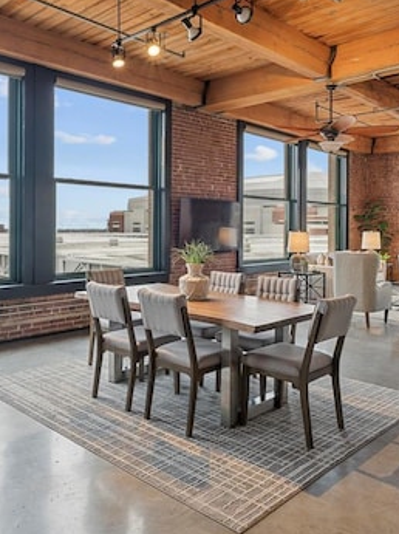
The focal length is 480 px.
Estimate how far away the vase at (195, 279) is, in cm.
388.1
